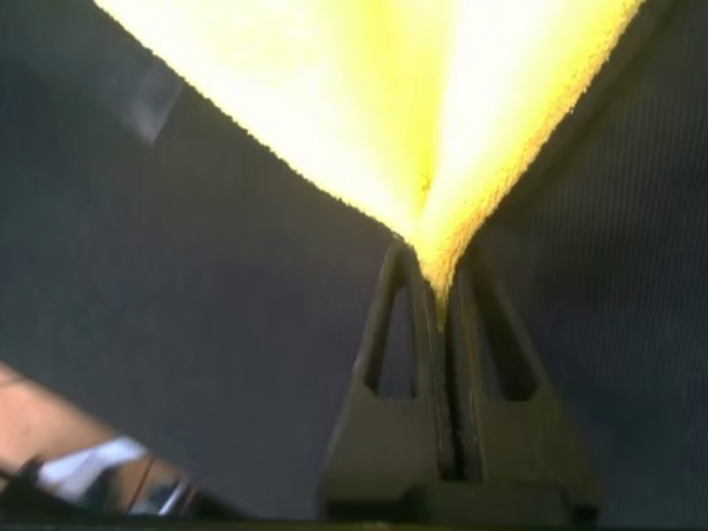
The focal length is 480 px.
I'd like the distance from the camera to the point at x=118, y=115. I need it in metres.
I'd say 0.162 m.

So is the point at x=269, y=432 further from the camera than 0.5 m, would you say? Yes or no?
No

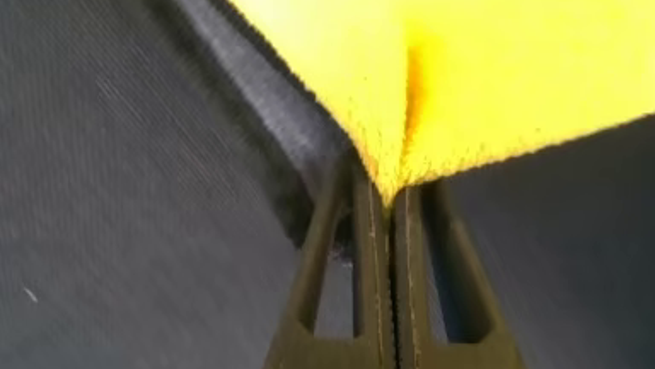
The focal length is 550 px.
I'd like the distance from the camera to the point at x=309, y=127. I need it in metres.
I'd say 0.147 m.

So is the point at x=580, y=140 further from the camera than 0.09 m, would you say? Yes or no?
Yes

